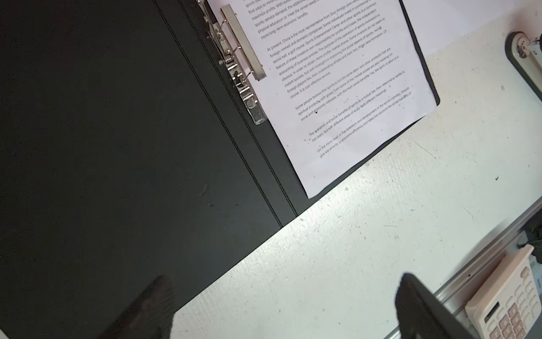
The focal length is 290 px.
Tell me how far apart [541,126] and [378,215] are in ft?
1.042

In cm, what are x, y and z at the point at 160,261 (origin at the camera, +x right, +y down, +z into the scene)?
(-10.4, 7.9, 28.4)

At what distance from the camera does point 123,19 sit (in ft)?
0.791

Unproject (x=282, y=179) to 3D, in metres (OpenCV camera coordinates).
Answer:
(0.013, 0.009, 0.309)

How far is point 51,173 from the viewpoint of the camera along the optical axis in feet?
0.806

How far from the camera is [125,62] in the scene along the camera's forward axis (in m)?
0.247

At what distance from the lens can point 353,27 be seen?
1.009ft

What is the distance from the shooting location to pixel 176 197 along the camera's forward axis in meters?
0.279

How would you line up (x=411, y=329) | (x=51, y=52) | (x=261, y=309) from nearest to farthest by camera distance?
1. (x=411, y=329)
2. (x=51, y=52)
3. (x=261, y=309)

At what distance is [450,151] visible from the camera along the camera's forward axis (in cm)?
37.6

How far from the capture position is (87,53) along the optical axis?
238 millimetres

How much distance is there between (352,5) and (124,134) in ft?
0.884

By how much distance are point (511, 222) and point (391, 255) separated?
22.1cm

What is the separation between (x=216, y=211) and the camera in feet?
0.960

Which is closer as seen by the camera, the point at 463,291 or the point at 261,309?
the point at 261,309

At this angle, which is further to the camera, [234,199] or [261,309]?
[261,309]

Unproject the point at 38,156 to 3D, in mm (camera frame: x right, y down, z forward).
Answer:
(-191, -11, 241)

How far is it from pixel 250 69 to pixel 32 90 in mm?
179

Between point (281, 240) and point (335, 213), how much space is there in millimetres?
70

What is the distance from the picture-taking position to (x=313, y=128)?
311 millimetres

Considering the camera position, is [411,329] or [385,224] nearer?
[411,329]

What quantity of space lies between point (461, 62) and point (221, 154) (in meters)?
0.336

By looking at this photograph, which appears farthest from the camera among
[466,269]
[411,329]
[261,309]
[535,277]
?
[535,277]
